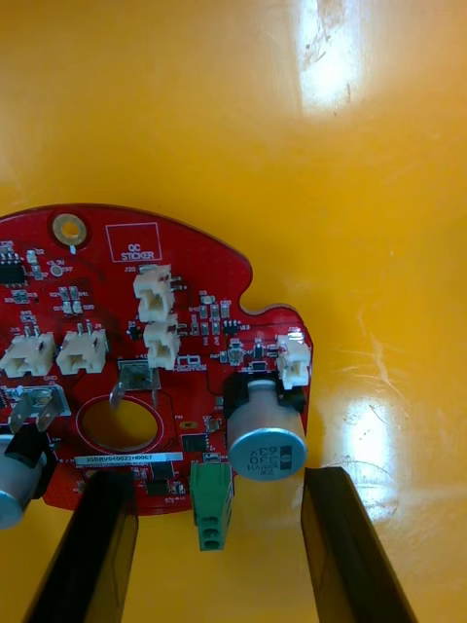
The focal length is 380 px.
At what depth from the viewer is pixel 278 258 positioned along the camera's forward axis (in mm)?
86

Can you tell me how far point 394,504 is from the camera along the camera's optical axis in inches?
4.45

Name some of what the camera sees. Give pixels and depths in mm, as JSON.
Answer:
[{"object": "round red circuit board", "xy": [117, 340], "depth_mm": 80}]

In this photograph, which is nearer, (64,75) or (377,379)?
(64,75)

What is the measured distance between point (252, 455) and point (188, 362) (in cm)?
2.3

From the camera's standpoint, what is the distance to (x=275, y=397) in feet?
0.259

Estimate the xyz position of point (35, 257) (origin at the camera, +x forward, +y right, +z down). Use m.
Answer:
(0.070, -0.035, -0.008)

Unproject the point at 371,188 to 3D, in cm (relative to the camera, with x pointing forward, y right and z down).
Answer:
(8.1, 3.1, -2.4)

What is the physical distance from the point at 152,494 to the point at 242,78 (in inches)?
4.11

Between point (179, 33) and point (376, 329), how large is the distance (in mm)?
76

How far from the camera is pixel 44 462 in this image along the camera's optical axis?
9.3 cm

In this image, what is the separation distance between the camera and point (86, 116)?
76mm

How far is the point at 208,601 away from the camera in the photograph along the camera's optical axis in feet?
0.421

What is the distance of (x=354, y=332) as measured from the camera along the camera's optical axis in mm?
93

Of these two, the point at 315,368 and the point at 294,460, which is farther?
the point at 315,368

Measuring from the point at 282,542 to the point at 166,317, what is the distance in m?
0.092

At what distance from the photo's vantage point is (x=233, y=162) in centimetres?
7.9

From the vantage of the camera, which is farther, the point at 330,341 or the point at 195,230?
the point at 330,341
